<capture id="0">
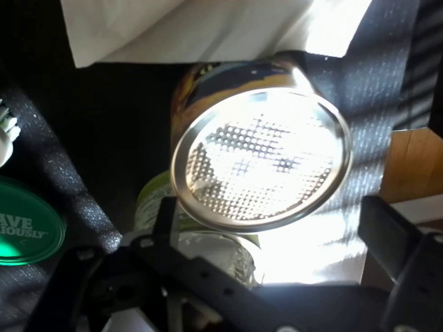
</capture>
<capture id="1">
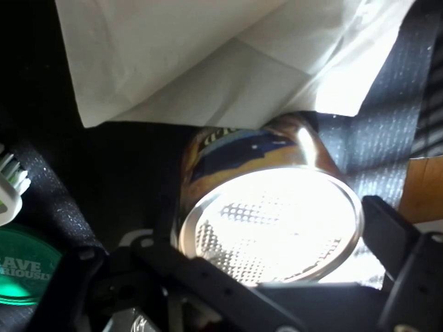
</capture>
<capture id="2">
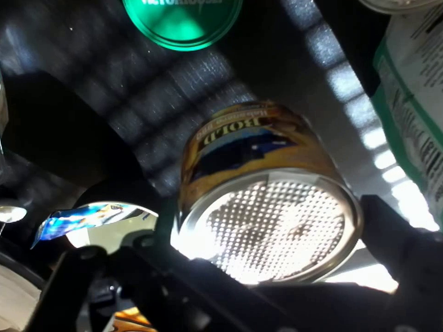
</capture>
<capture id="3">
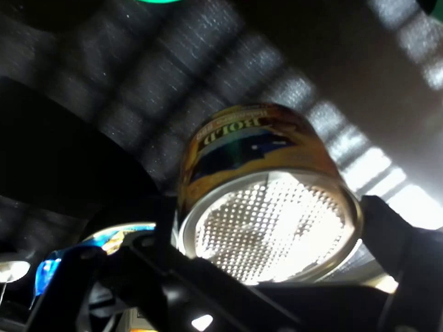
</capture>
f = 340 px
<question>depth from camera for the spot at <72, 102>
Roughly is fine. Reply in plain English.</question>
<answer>From the lens, the spot at <72, 102> is about 24 centimeters away.</answer>
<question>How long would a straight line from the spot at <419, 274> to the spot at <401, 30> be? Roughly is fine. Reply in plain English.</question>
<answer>The real-world distance between the spot at <419, 274> and the spot at <401, 30> is approximately 21 centimeters.</answer>
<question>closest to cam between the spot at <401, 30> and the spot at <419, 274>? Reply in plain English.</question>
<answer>Looking at the spot at <401, 30> and the spot at <419, 274>, what sits nearer the lens is the spot at <419, 274>.</answer>
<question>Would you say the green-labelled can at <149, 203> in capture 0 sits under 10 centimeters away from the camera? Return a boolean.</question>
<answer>false</answer>
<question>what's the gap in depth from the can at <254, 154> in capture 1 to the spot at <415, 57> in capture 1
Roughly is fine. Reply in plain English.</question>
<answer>Measured from the camera, the spot at <415, 57> in capture 1 sits behind the can at <254, 154> in capture 1 by 3 centimeters.</answer>
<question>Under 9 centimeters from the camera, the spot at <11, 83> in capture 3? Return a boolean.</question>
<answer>false</answer>
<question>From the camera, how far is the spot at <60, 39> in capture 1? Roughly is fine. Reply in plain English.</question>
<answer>Looking through the camera, the spot at <60, 39> in capture 1 is about 16 centimeters away.</answer>
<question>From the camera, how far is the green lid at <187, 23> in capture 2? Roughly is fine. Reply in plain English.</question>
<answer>The camera depth at the green lid at <187, 23> in capture 2 is 26 centimeters.</answer>
